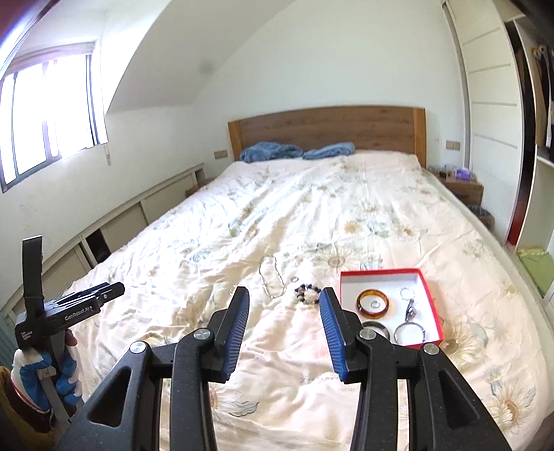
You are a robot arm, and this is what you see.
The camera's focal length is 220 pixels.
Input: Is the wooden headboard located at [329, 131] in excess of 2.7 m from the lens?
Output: nope
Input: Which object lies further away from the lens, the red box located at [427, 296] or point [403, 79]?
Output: point [403, 79]
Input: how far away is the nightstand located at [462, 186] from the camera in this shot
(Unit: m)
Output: about 1.28 m
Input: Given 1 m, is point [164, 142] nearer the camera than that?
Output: nope
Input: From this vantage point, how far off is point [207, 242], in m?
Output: about 0.80 m
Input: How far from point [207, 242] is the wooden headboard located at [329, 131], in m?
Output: about 1.50 m
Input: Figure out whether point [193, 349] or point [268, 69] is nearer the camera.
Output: point [193, 349]
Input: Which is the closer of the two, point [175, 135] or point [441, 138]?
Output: point [441, 138]
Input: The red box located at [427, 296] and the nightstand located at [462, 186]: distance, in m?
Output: about 1.56 m
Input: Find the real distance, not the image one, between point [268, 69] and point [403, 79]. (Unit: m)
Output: about 1.24 m
